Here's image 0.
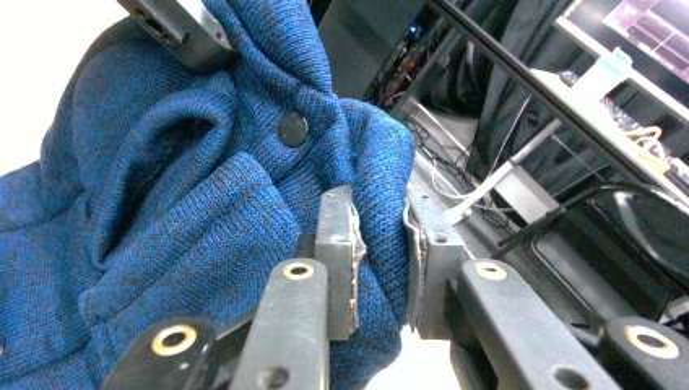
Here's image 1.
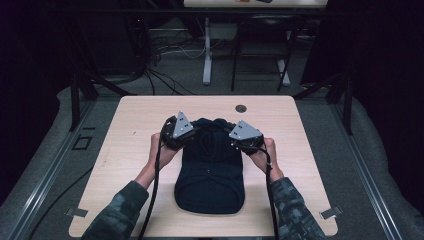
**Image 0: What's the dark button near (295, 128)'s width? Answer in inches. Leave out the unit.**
0.4

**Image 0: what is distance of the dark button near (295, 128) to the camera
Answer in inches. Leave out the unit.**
5.1

